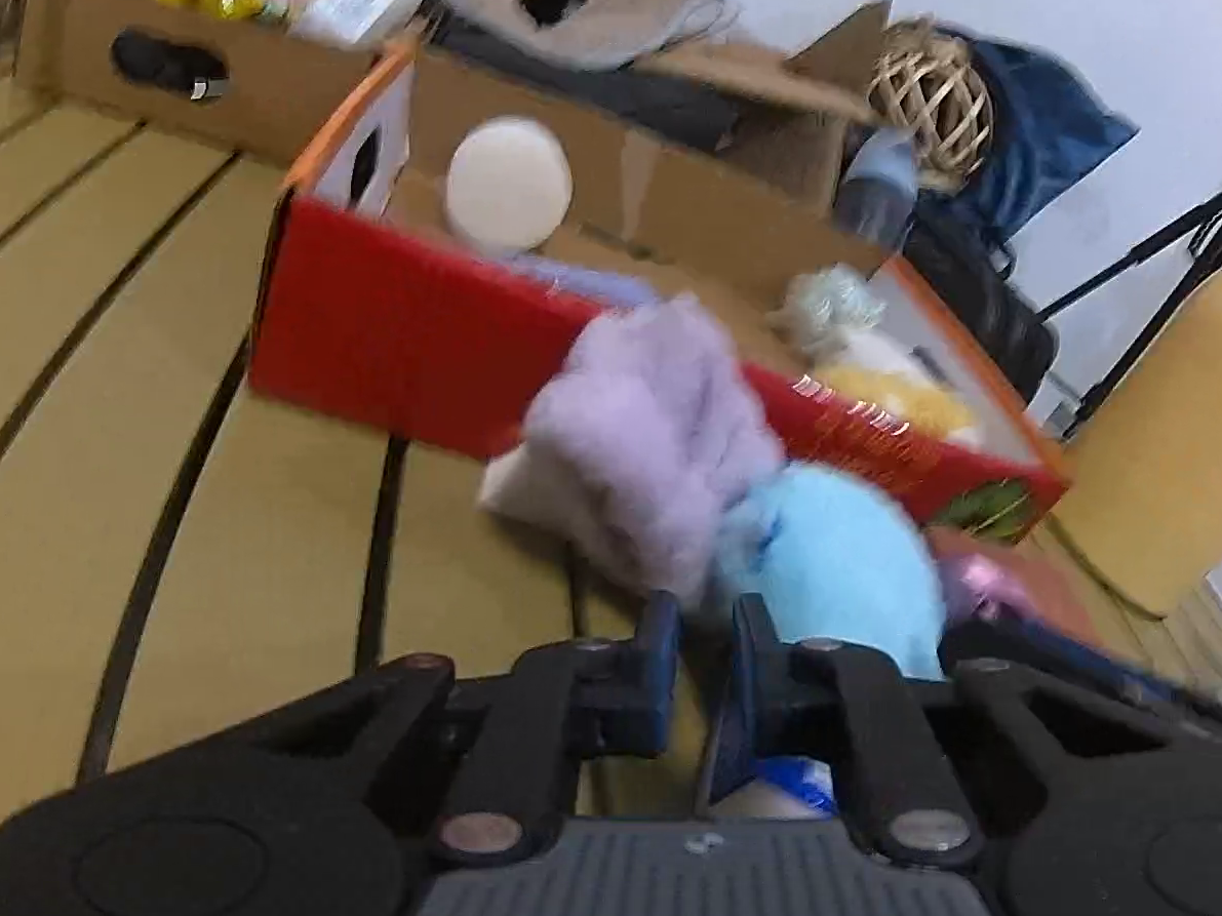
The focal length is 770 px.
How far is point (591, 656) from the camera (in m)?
0.100
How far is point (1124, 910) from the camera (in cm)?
4.4
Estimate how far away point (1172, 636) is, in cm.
43.6
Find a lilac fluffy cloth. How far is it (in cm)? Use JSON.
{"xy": [644, 438], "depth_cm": 17.9}
